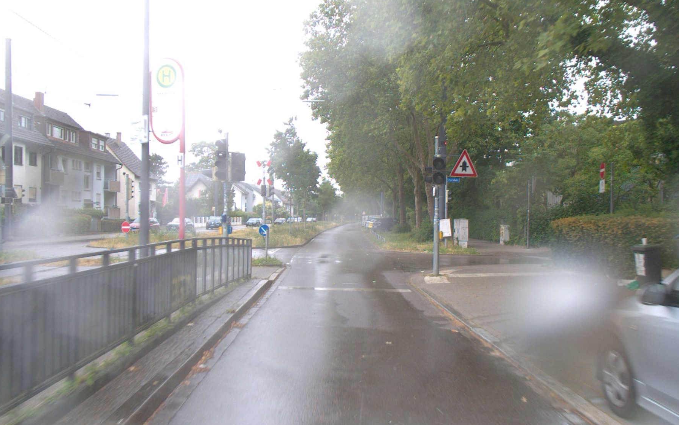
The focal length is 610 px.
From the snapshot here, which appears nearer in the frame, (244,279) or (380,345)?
(380,345)

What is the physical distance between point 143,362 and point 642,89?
513 inches

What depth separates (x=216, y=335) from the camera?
7507 mm

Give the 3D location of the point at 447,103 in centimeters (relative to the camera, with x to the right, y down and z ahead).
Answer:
(334, -324, 1909)

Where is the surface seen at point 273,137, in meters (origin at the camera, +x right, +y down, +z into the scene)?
(-3.39, -3.67, 31.64)

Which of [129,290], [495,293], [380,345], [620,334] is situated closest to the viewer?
[620,334]

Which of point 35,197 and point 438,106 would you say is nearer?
point 438,106

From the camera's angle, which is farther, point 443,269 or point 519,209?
point 519,209

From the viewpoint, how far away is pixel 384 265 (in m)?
19.9

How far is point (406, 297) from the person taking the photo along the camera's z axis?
12.1 m

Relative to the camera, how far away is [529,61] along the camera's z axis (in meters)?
9.07

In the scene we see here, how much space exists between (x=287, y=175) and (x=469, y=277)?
22906 mm

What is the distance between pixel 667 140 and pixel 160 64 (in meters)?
11.6

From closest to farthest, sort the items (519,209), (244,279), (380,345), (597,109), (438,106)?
(380,345)
(244,279)
(438,106)
(597,109)
(519,209)

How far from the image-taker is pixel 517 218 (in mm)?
32692

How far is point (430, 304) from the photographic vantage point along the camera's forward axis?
37.1ft

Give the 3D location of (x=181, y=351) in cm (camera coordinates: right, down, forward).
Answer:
(-165, 138, 639)

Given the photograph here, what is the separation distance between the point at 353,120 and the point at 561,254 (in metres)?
27.7

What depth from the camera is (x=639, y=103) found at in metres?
14.0

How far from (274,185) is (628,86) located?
66.3 feet

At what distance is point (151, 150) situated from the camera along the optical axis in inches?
285

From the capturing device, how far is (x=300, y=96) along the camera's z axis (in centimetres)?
3840

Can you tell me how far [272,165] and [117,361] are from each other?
32444mm
